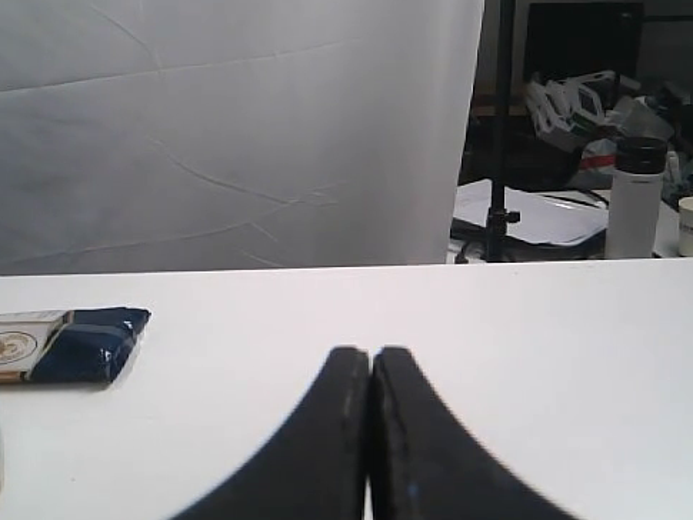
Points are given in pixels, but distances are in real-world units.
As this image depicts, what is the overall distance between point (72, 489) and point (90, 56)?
27.80 inches

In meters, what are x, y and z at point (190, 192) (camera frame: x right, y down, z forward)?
(-0.232, -0.102, 1.054)

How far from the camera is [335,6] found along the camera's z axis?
0.948 m

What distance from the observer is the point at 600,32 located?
11.158 feet

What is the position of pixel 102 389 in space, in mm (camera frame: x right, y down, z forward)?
(-182, 96, 535)

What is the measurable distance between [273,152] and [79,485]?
2.158ft

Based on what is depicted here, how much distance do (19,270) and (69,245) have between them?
91 millimetres

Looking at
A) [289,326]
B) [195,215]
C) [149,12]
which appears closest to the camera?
[289,326]

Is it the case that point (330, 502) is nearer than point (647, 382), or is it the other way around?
point (330, 502)

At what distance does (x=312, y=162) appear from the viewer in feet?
3.382

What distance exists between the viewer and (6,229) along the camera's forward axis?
1077 millimetres

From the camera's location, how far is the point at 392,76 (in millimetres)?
980

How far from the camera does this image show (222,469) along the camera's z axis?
44.9 centimetres

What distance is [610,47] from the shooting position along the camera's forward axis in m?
3.418

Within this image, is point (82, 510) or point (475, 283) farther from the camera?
point (475, 283)

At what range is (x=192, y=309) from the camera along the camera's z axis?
0.649 m

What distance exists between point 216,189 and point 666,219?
0.725 m
